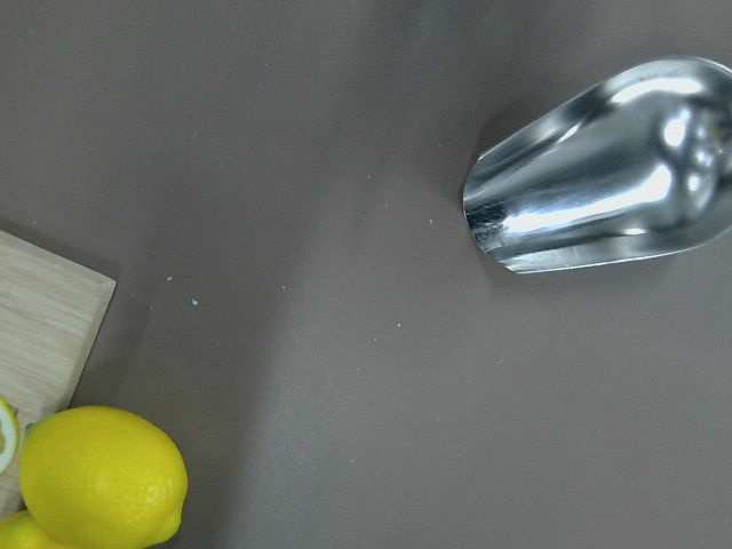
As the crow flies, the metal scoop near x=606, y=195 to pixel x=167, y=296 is 0.25 m.
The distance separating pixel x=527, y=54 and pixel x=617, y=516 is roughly 0.28 m.
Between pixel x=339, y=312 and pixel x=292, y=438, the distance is 0.08 m.
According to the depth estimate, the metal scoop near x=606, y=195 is 0.28 m from the camera.
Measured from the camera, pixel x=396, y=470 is 0.32 m away.
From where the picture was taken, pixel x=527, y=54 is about 0.30 m away.
